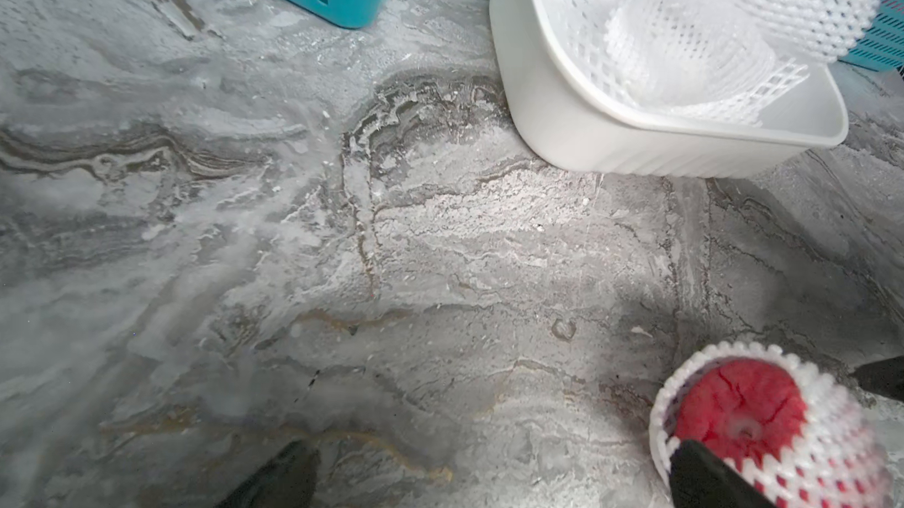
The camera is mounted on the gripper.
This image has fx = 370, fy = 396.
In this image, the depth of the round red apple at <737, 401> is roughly 149 mm.
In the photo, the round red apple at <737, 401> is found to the right of the gripper.
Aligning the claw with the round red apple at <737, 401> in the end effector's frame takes 96 mm right and 27 mm down.
